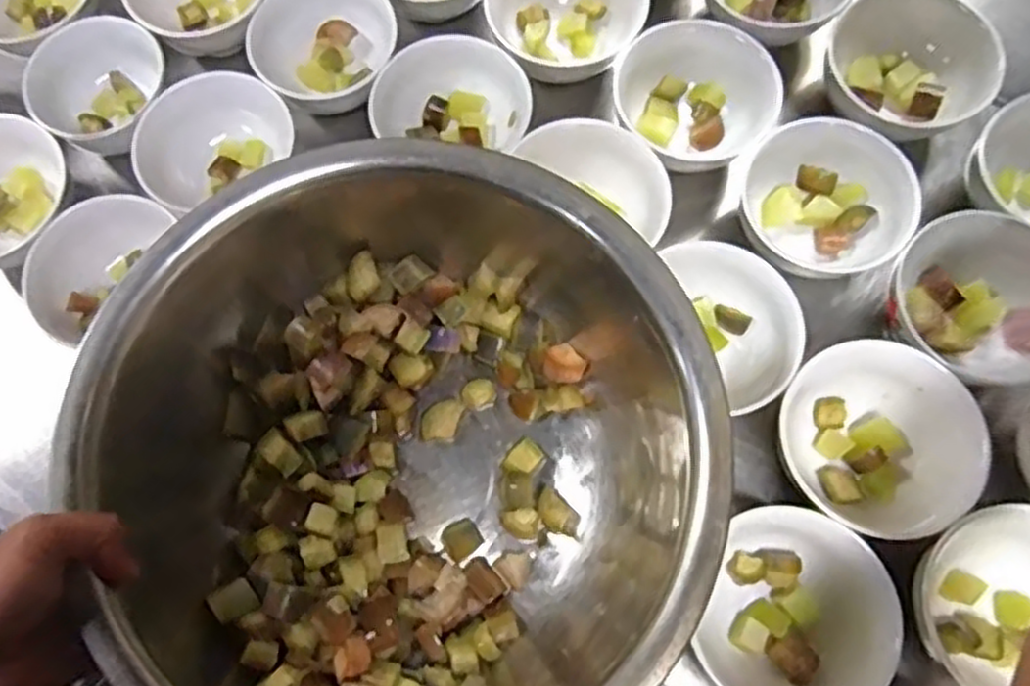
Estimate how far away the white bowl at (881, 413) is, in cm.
48.1
